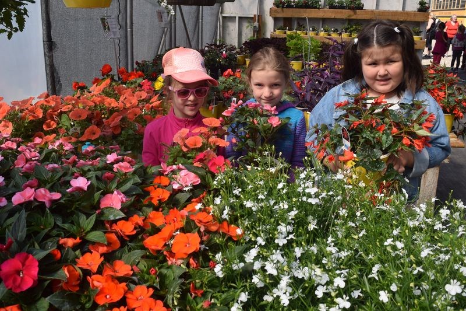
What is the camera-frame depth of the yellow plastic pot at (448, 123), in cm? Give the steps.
Edge pixels: (448, 113), (450, 133)
Real span parallel to the image plane ~ 15.4 cm
Span in pixels = sqrt((450 - 448)**2 + (133 - 113)**2) = 20 px
Focal length ~ 430 px
Depth = focal length * real span / span in pixels = 430 * 15.4 / 20 = 331.1 cm
